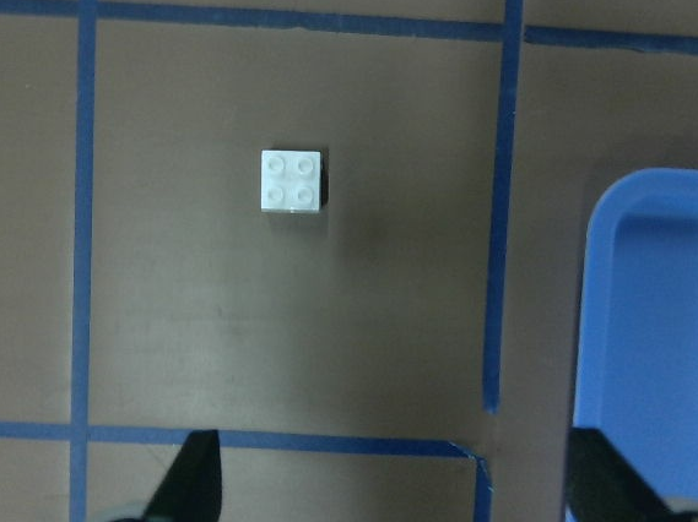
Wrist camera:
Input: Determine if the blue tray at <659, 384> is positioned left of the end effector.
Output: nope
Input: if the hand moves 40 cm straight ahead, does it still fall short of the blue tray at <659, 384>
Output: nope
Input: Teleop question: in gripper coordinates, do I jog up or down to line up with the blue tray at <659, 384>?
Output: down
